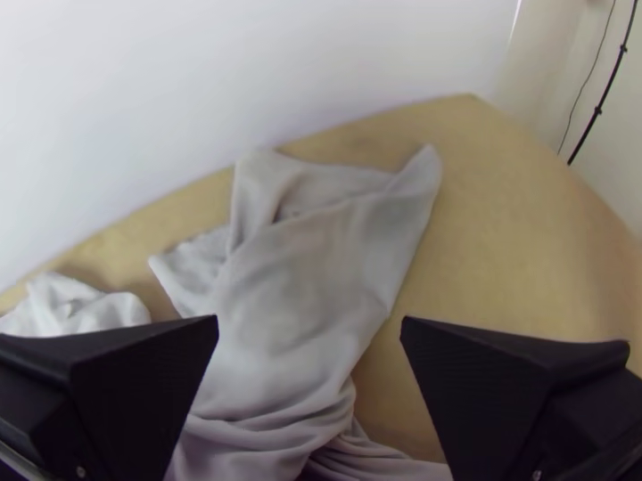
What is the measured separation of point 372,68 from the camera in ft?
1.20

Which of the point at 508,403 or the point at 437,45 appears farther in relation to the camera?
the point at 437,45

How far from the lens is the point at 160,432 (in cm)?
5.9

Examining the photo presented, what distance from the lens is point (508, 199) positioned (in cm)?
30.2

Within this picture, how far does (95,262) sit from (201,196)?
12.2 cm

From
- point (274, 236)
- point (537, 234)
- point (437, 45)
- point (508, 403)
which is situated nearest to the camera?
point (508, 403)

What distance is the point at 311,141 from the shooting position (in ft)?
1.10

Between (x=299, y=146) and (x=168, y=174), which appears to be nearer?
(x=168, y=174)

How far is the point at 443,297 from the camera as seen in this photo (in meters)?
0.23

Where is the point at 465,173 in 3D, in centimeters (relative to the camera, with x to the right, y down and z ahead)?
(16.5, -7.7, 32.1)

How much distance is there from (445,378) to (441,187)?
26.1 cm

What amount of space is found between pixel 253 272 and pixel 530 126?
5.146 feet

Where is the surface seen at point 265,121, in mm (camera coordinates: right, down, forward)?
(-62, -135, 326)

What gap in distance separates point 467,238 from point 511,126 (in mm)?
300

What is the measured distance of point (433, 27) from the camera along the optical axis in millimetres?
371

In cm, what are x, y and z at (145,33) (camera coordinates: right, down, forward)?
(-13.9, -16.9, 17.6)

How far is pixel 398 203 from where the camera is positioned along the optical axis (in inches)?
10.13

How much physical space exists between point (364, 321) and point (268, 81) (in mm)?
254

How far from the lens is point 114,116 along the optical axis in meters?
0.21

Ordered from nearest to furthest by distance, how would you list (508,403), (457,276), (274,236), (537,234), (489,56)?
(508,403), (274,236), (457,276), (537,234), (489,56)

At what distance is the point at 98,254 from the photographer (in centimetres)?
23.1

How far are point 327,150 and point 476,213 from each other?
0.17 metres

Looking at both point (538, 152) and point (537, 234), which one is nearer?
point (537, 234)
